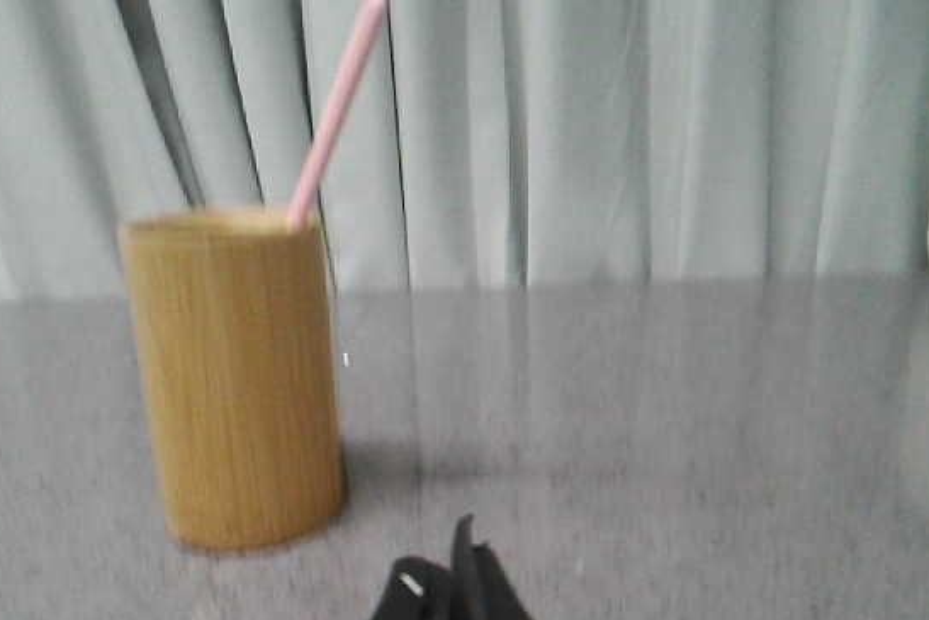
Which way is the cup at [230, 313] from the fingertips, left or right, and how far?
8.2 cm to the left

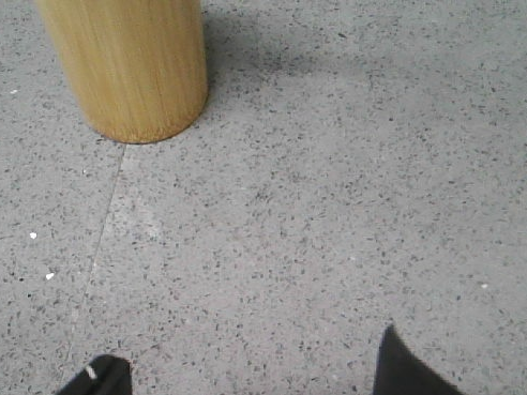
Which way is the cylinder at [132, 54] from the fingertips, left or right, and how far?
5.7 cm to the left

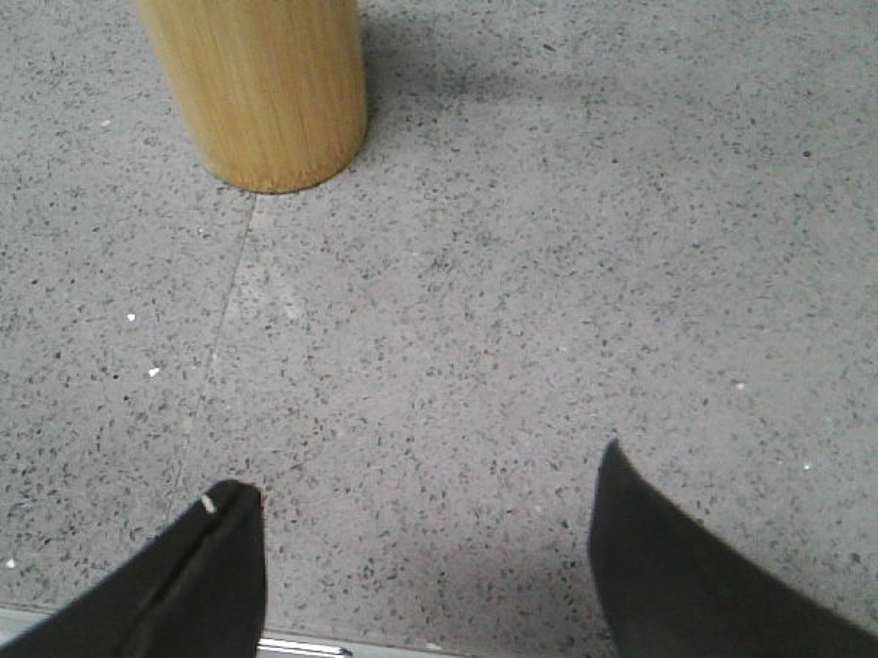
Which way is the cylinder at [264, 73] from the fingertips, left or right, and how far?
5.7 cm to the left

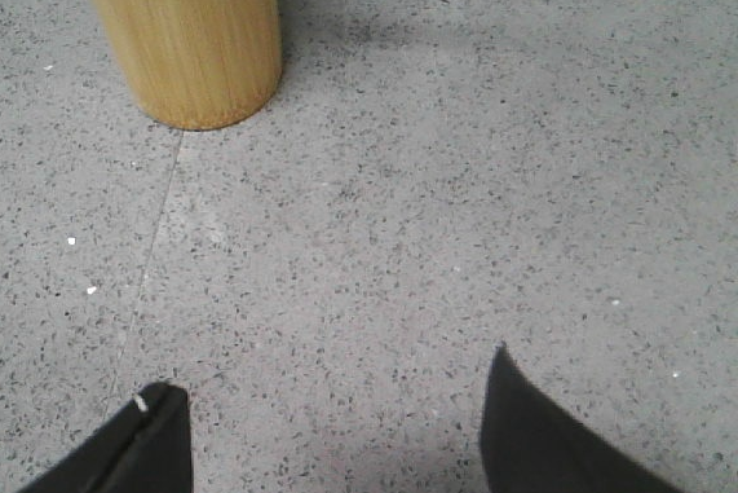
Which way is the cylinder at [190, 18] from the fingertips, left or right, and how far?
5.7 cm to the left

